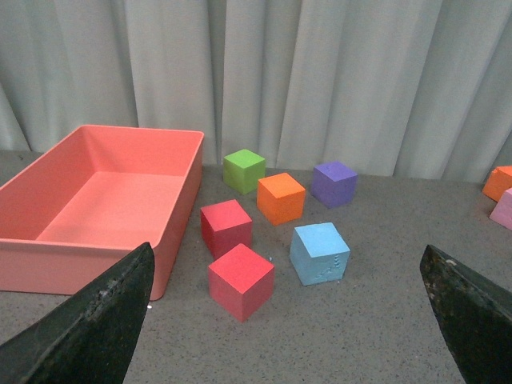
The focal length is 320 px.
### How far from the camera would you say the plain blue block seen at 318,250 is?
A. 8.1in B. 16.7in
B. 16.7in

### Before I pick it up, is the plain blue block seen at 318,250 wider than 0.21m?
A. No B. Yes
A. No

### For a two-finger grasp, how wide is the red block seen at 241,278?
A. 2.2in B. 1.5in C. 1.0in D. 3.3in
D. 3.3in

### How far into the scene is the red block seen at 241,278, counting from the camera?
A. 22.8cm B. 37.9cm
B. 37.9cm

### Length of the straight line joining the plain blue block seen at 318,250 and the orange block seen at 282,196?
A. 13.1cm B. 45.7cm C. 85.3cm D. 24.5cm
A. 13.1cm

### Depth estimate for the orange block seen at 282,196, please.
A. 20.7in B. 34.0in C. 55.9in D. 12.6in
A. 20.7in

